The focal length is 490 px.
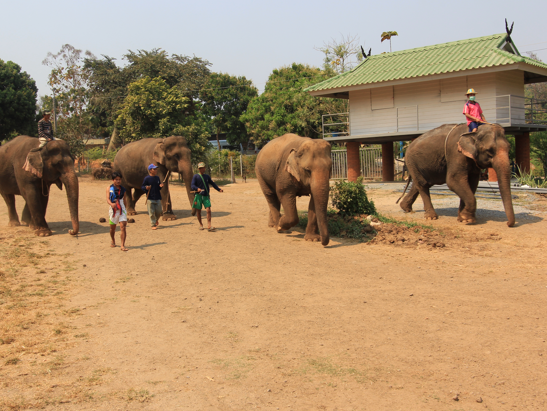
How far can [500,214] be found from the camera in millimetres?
13578

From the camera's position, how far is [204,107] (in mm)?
51047

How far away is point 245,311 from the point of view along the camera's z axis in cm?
637

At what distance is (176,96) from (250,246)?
2085 centimetres

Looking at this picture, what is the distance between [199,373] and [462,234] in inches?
319

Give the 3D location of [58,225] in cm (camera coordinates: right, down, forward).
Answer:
(-592, 55, 1340)

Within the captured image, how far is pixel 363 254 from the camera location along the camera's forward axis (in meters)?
9.54

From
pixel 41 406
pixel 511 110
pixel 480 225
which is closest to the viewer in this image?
pixel 41 406

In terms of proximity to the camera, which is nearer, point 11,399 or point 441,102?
point 11,399

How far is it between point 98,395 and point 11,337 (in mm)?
1946

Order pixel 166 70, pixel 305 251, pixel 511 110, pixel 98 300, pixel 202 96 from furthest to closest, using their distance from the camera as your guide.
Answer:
1. pixel 202 96
2. pixel 166 70
3. pixel 511 110
4. pixel 305 251
5. pixel 98 300

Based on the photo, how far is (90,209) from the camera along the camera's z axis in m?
16.5

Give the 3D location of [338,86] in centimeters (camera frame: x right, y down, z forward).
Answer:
(341, -621, 2575)

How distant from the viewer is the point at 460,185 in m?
12.4

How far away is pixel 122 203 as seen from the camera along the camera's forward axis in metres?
10.4

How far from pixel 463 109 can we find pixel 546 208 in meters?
4.04

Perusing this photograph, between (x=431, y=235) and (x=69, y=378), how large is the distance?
8.06 m

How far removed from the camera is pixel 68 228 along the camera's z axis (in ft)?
41.9

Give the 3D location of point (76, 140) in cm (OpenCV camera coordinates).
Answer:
(-1284, -422, 3181)

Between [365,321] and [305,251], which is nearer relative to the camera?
[365,321]

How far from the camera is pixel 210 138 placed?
5221 cm

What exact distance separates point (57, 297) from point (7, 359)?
2.30m

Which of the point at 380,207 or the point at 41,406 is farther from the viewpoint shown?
the point at 380,207
